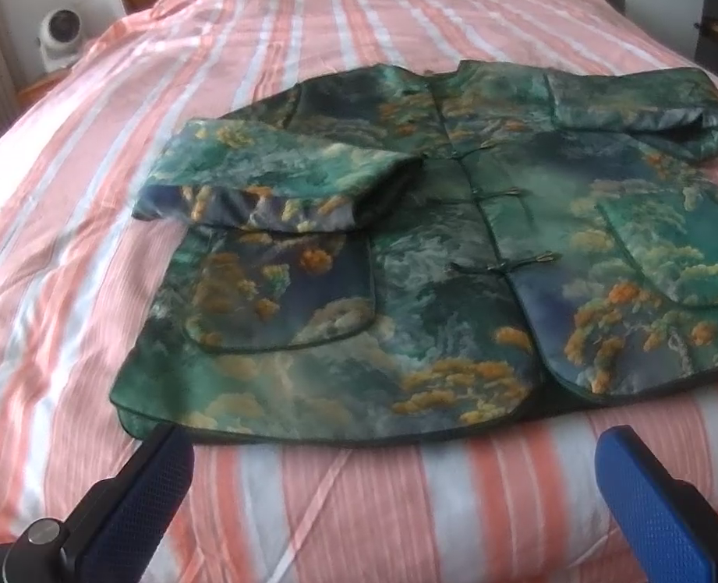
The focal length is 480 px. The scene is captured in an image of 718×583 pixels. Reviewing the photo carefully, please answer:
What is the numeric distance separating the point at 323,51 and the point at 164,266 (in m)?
0.638

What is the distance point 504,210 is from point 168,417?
0.992 ft

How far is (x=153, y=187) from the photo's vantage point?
1.434ft

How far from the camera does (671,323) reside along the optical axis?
275mm

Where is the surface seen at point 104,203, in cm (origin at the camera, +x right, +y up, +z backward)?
(-31.5, 10.7, -53.0)

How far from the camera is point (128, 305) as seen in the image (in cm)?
39.6

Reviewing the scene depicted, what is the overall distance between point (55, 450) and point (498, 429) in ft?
1.044

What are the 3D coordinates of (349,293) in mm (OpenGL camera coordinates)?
(-7, -1, -339)

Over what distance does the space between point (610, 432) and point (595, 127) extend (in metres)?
0.478

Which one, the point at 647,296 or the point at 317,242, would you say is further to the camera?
the point at 317,242

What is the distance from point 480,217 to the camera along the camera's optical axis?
1.293ft

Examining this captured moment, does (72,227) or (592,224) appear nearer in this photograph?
(592,224)

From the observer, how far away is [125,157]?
2.018 feet

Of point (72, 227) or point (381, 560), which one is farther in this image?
point (72, 227)

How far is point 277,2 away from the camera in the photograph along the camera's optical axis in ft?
4.196

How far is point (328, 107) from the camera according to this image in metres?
0.593

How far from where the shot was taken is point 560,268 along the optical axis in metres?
0.331

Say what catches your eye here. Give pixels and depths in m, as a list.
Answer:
- green padded jacket (459, 252): 0.359 m
- bed (319, 33): 0.986 m
